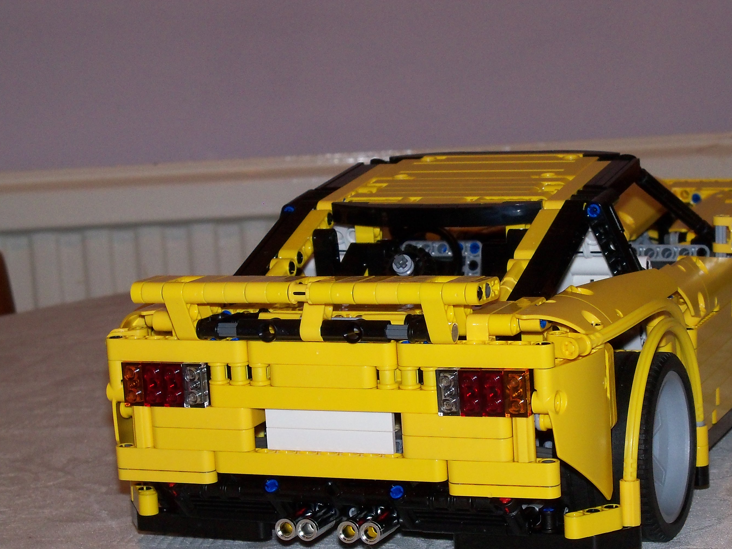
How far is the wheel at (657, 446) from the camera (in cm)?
74.1
